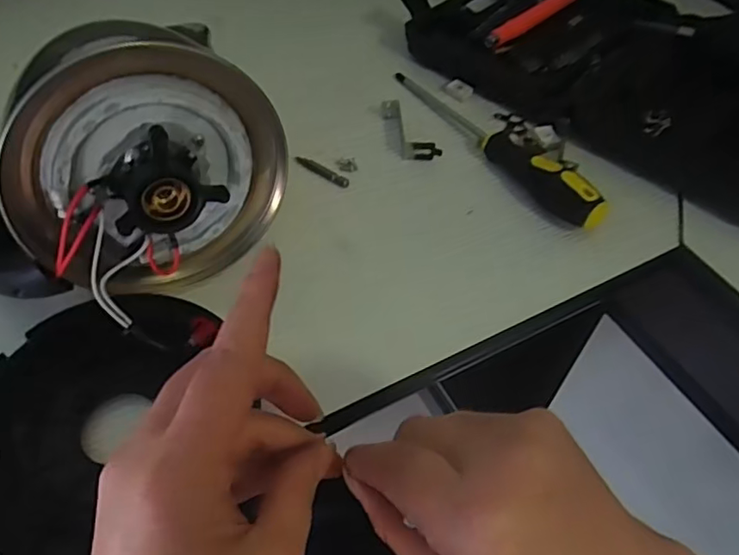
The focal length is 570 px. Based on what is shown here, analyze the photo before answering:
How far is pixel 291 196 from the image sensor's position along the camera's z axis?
0.406m

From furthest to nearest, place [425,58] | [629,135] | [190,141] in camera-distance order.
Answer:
[425,58] → [629,135] → [190,141]

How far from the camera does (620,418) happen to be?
54.5 centimetres

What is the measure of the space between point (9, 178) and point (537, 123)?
370 mm

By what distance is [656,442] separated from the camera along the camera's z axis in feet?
1.686

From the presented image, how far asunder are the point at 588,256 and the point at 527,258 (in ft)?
0.132

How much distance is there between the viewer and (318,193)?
41.1 cm

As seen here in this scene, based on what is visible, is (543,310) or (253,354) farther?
(543,310)

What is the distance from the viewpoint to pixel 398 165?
0.436m

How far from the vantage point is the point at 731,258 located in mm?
443

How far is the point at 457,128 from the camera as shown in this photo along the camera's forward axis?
18.00 inches

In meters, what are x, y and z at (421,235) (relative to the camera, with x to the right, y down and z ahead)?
(0.036, -0.029, 0.400)

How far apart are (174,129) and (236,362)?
176mm

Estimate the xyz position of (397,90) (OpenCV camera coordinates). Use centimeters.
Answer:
(2.4, -15.8, 48.5)

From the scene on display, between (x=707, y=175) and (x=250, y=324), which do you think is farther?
(x=707, y=175)

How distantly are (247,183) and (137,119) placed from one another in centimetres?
7.0

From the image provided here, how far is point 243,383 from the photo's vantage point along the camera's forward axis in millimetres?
172

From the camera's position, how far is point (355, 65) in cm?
50.3

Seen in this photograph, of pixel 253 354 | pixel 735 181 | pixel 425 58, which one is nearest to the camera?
pixel 253 354

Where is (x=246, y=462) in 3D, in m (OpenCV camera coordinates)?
(-0.045, 0.068, 0.211)

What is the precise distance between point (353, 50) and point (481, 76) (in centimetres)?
11.7

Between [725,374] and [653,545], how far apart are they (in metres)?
0.280

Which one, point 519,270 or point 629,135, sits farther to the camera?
point 629,135
